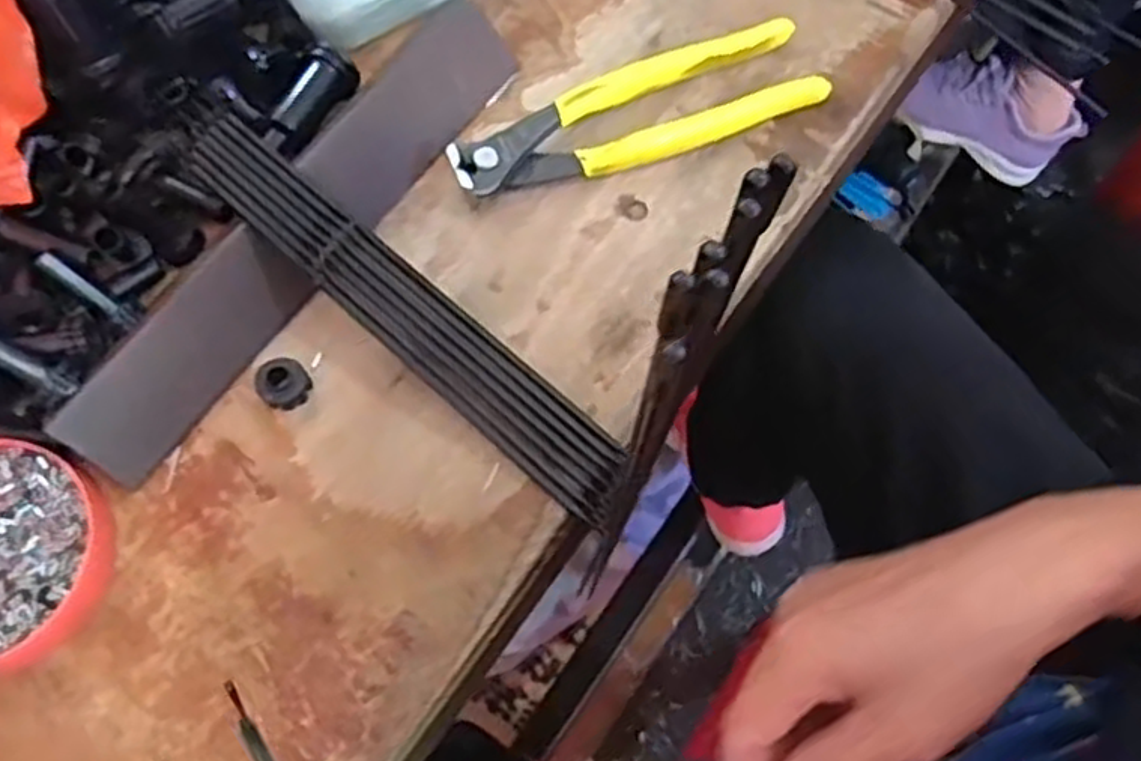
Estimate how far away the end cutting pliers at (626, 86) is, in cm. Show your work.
Opposite edges: (465, 194), (821, 76)
Physical span across the view ≈ 16.4 cm
Span in pixels = √((821 - 465)² + (194 - 76)²) = 375 px
Focal length ≈ 910 px
Depth = focal length × physical span / span in pixels = 910 × 16.4 / 375 = 39.8 cm
